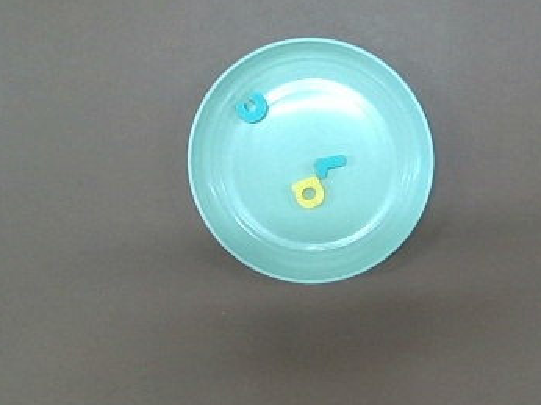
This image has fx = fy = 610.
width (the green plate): 20 cm
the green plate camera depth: 51 cm
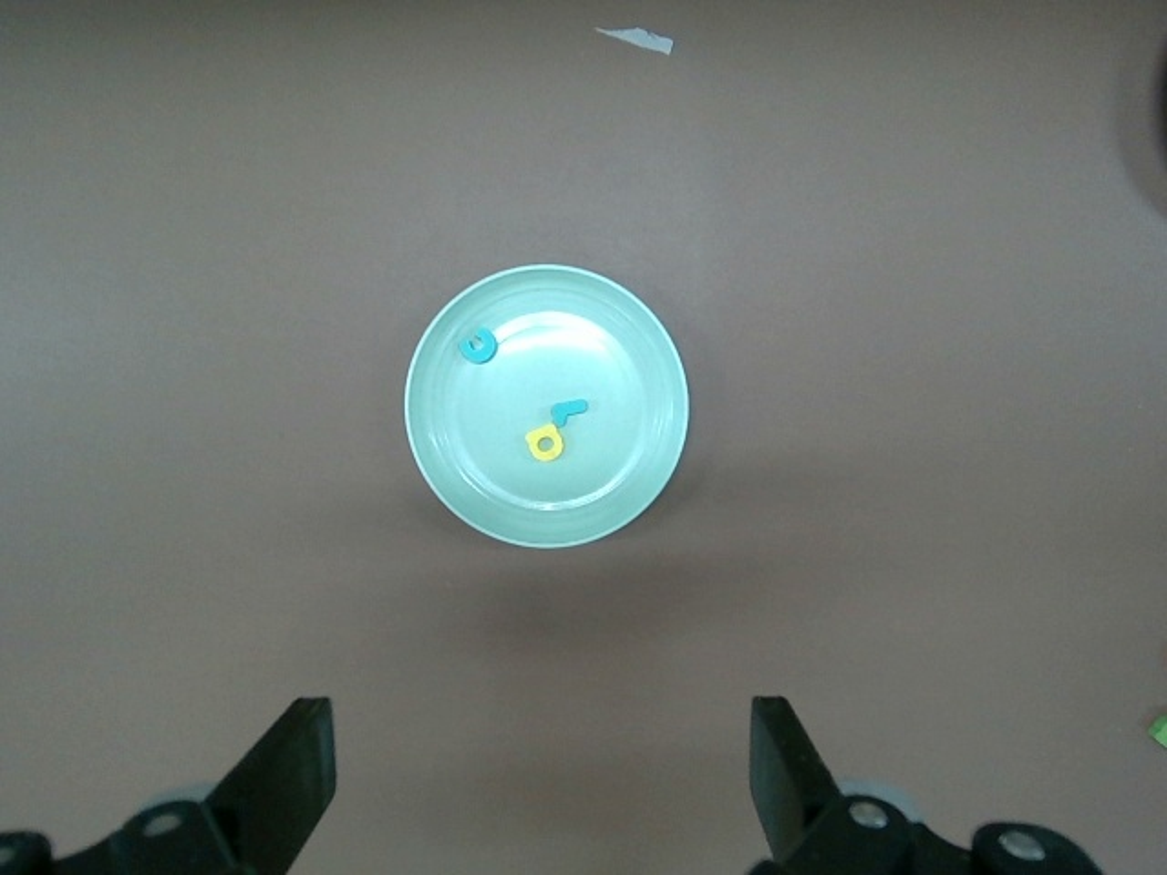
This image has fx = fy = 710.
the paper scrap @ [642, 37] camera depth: 49 cm
